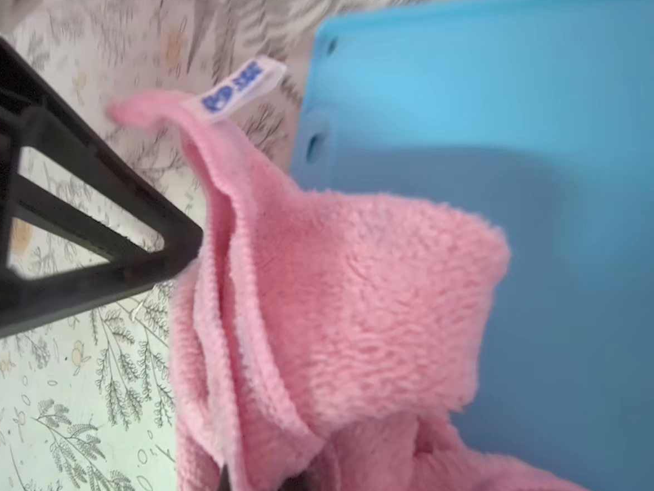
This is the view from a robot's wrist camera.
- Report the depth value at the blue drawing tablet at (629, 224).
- Approximately 10.6 cm.
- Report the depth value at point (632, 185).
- Approximately 10.7 cm.
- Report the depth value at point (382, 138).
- Approximately 12.4 cm.
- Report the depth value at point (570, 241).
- Approximately 10.9 cm.
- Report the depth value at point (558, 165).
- Approximately 11.1 cm.
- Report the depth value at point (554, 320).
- Approximately 10.8 cm.
